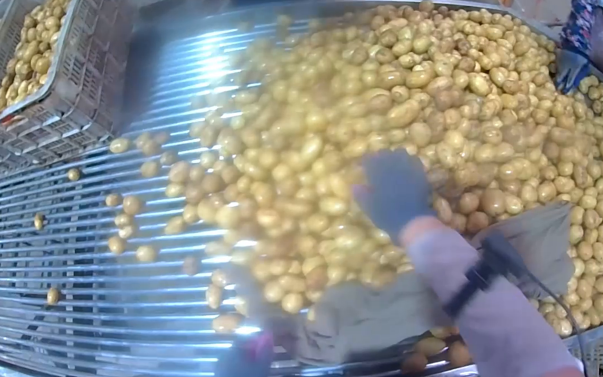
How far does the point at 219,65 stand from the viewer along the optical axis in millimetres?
820

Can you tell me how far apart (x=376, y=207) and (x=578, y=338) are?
51.0cm

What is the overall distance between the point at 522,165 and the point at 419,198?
30.0 centimetres

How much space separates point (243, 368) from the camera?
1.358 ft

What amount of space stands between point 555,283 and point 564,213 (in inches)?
5.04

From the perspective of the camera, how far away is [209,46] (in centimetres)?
88.8

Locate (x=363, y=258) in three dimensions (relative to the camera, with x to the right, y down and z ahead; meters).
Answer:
(0.104, 0.119, 0.569)

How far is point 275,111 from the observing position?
0.70 metres

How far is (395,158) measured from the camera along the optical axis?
1.463ft

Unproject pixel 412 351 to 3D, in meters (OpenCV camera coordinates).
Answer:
(0.186, 0.283, 0.520)

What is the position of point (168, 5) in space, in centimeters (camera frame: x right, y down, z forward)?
(-65.1, -85.9, 135.9)

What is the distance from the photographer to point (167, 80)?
0.84m

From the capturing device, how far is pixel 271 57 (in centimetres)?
79.0

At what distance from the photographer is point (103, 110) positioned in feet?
2.36

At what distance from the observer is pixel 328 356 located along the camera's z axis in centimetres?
52.4
